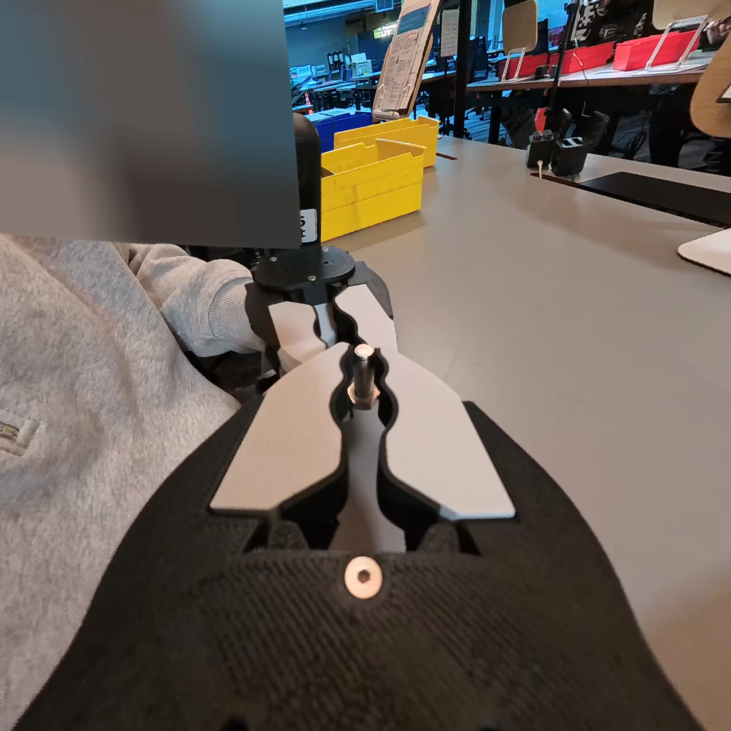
[INFO] camera proximity the spot at column 530, row 459 vs the spot at column 389, row 362: spot at column 530, row 459
[INFO] sensor-to-spot at column 516, row 27 distance (millimeters): 2032
[INFO] more distant of the spot at column 217, row 316 / the spot at column 476, row 95: spot at column 476, row 95
[INFO] the spot at column 315, row 117 observed depth (millimeters): 1543
[INFO] the spot at column 476, row 95 to the spot at column 530, row 459 straight line (millimeters): 3558
[INFO] the spot at column 278, row 452 distance from lens (millimeters): 77
[INFO] the spot at column 278, row 452 ↔ the spot at column 389, row 362 distance (millimeters): 54
